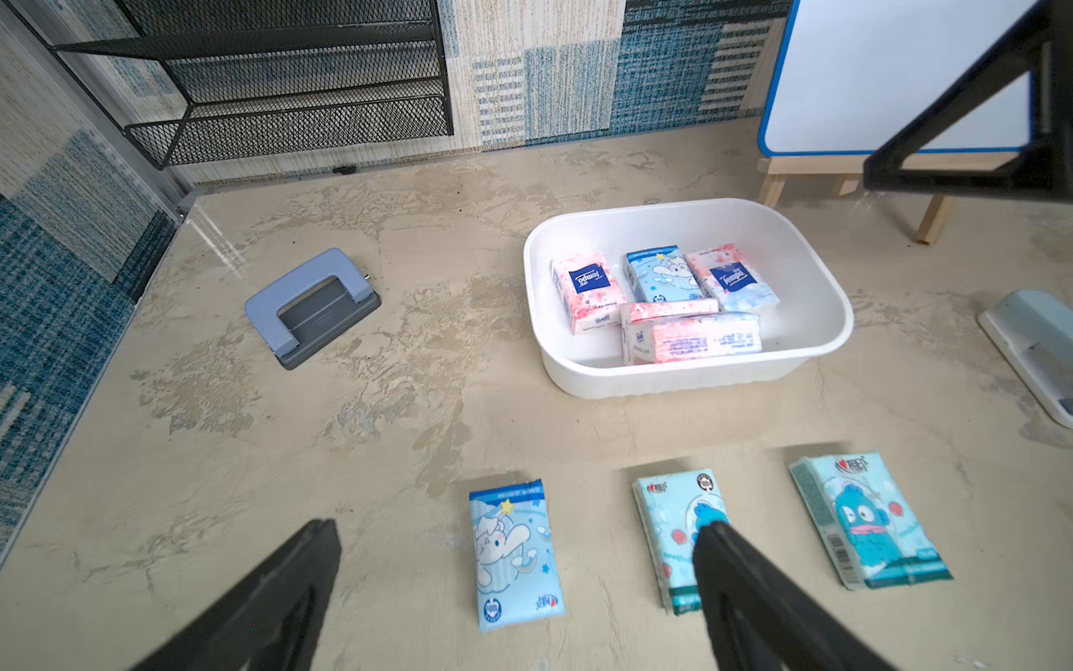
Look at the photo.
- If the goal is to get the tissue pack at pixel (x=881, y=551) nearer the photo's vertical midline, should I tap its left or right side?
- right
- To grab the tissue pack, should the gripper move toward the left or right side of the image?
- right
